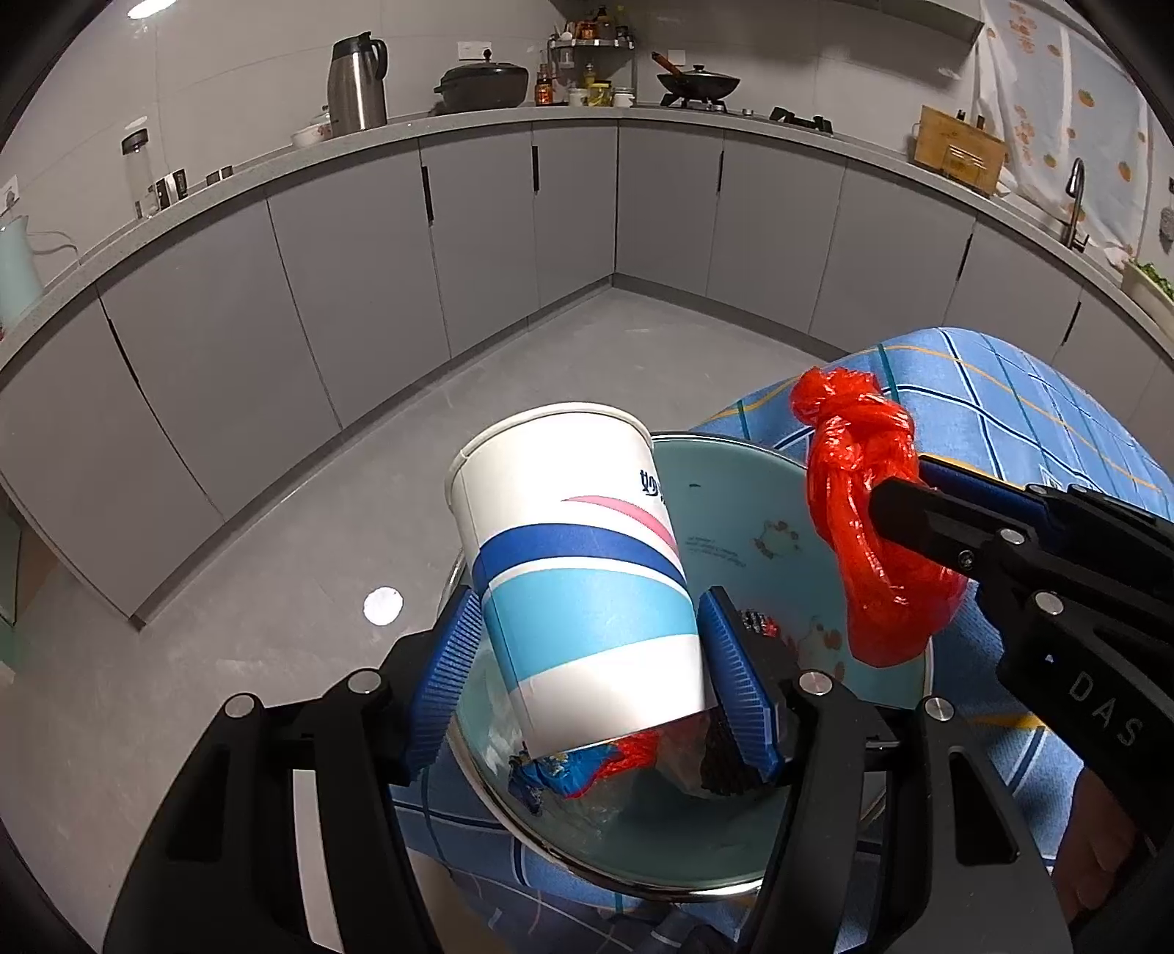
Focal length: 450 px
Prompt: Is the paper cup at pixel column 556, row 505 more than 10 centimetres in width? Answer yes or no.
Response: no

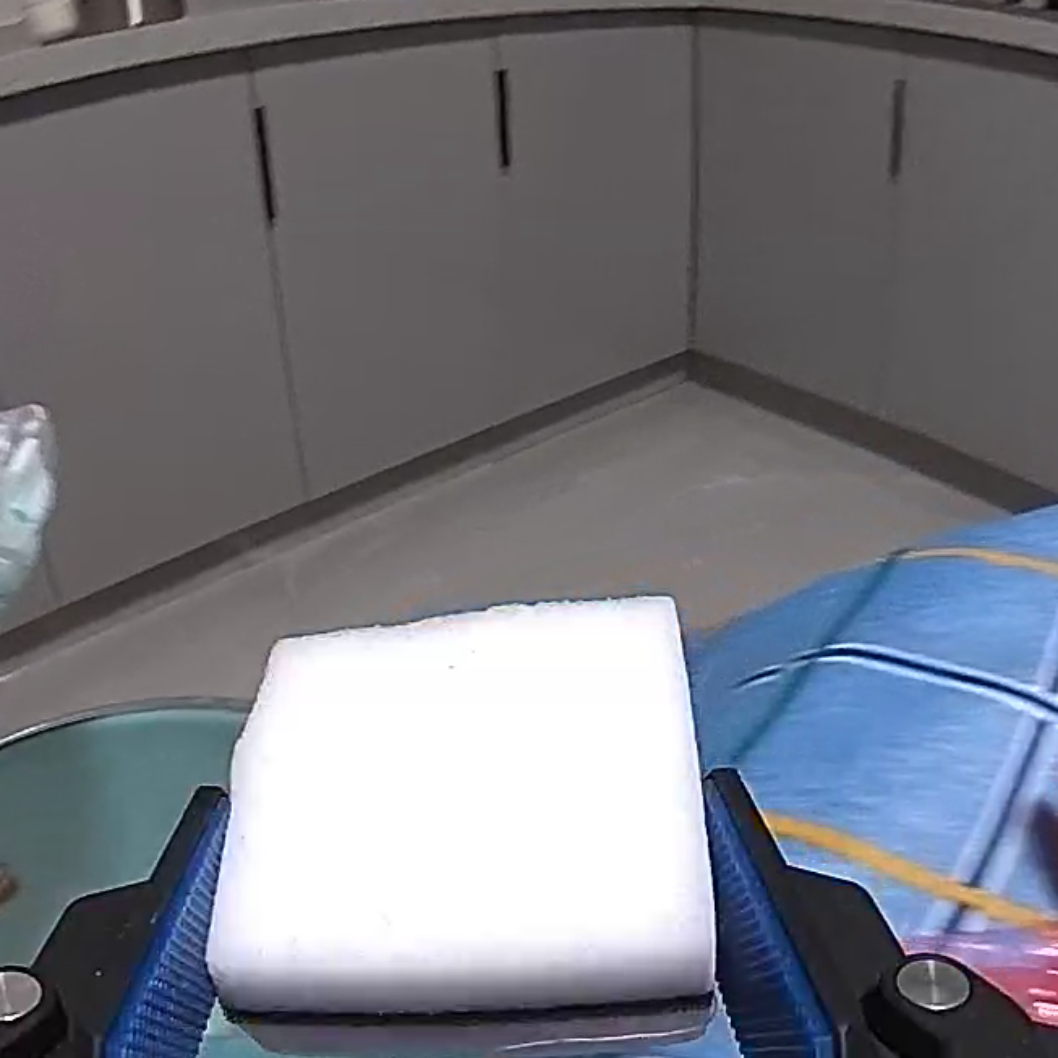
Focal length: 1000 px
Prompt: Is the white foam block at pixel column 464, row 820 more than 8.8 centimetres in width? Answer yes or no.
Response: no

